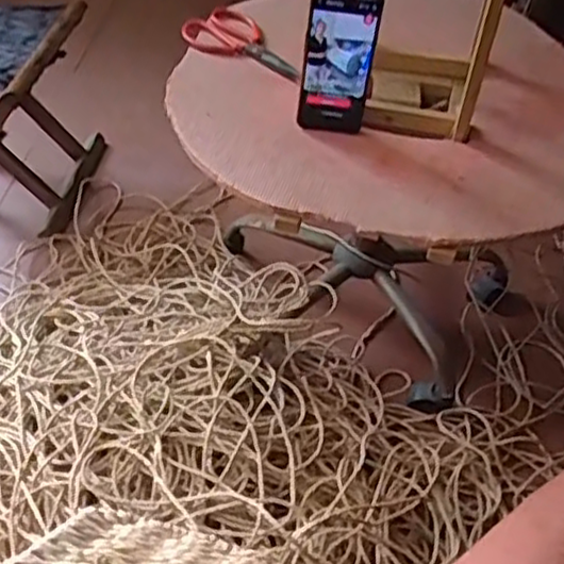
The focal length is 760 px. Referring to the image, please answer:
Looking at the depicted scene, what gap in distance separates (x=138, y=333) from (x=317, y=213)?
0.358m

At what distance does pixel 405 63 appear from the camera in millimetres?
989

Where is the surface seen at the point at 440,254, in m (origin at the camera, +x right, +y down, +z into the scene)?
(0.167, -0.028, 0.804)

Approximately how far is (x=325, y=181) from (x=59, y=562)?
56.7 cm

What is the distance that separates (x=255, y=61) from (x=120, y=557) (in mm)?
737

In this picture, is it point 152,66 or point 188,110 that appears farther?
point 152,66

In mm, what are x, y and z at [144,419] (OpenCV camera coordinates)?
(-167, 167, 906)

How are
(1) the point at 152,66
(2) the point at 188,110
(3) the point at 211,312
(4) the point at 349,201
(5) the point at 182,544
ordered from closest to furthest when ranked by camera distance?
(5) the point at 182,544 < (4) the point at 349,201 < (2) the point at 188,110 < (3) the point at 211,312 < (1) the point at 152,66

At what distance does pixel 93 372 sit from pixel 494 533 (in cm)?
74.0

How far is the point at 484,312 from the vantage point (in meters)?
1.172

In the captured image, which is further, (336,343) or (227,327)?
(336,343)

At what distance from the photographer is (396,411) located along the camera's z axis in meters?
1.080

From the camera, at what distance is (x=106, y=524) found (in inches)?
14.23

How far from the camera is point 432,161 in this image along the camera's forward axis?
860 mm

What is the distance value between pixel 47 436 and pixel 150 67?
89.8 cm

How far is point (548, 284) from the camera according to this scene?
1.140m

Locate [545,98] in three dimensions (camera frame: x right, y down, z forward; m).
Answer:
(0.318, -0.221, 0.931)

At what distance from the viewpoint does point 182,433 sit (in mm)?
890

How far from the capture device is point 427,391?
1085 mm

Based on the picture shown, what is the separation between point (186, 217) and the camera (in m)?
1.325

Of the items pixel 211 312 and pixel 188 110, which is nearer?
pixel 188 110

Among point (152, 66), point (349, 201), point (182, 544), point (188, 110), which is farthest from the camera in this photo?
point (152, 66)

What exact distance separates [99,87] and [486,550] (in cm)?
149.6
